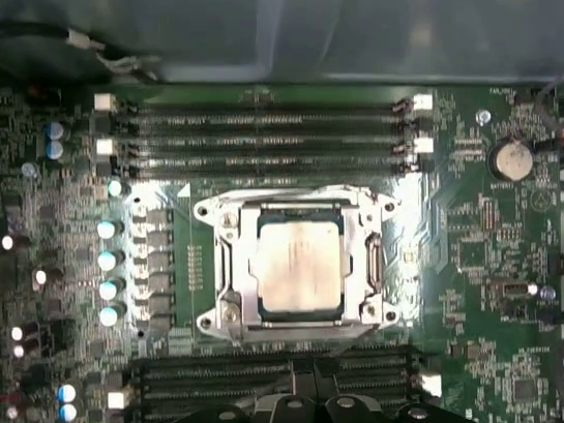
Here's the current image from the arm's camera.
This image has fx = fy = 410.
Q: From where the camera is, is the point at (x=536, y=17) the more distant one compared to the green motherboard seen at (x=476, y=255)?
A: nope
Q: Please tell me the depth of the cpu cover seen at (x=373, y=265) as seen from the camera. (in millimeters) Digits only.
A: 204
Q: Estimate the camera's range to the point at (x=464, y=238). (in millimeters) Digits only.
A: 213
Q: Is the point at (x=90, y=373) less than 300 millimetres out from the lens?
A: yep
Q: Work out how far the point at (x=9, y=164) is from the camera's viewpoint. (in millimeters) Digits only.
A: 197
Q: How distant is the point at (x=41, y=329) from the green motherboard seen at (x=476, y=255) in millimeters? Digits only.
A: 217
Q: what is distance between the point at (x=464, y=238) and the point at (x=536, y=17)
(in millimeters) Digits only.
A: 109
Q: What is the depth value of the point at (x=453, y=211) in millimeters? Digits only.
A: 213
